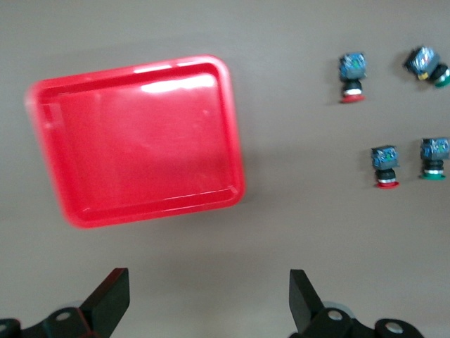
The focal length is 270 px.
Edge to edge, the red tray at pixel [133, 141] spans 33.6 centimetres.
